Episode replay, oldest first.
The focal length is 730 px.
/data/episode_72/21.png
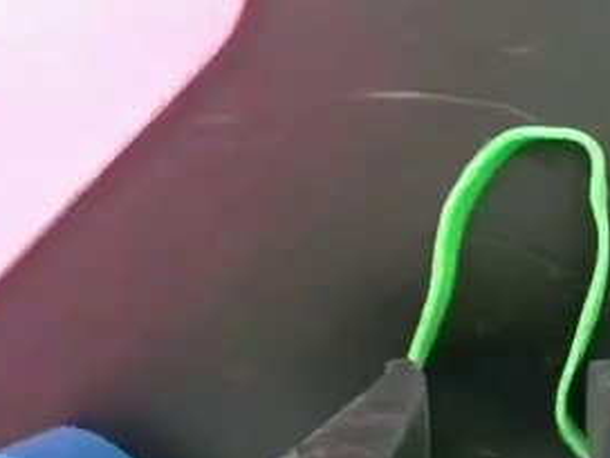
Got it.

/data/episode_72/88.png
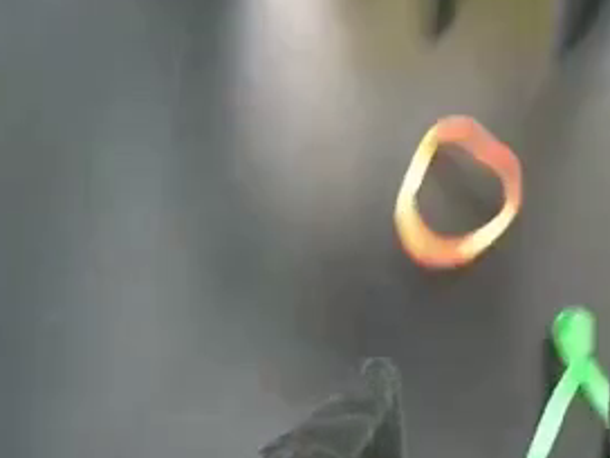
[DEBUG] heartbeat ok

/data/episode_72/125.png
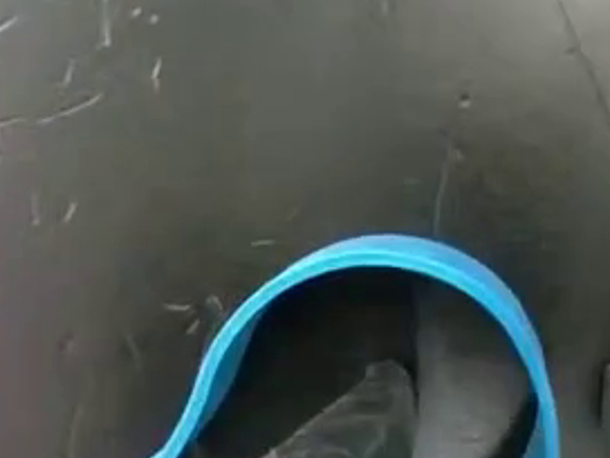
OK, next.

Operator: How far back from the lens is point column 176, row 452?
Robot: About 10.6 cm
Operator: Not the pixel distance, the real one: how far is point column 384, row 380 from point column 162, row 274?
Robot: About 3.5 cm
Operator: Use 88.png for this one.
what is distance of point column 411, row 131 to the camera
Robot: About 32.0 cm
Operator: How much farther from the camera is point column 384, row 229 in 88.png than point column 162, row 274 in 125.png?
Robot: 17.7 cm
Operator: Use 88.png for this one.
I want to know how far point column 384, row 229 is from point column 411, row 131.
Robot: About 5.8 cm
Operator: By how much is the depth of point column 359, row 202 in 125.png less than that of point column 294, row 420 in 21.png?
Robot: 2.7 cm
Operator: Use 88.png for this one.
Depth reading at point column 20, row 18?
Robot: About 32.9 cm
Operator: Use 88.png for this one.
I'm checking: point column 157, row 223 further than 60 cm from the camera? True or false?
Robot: False
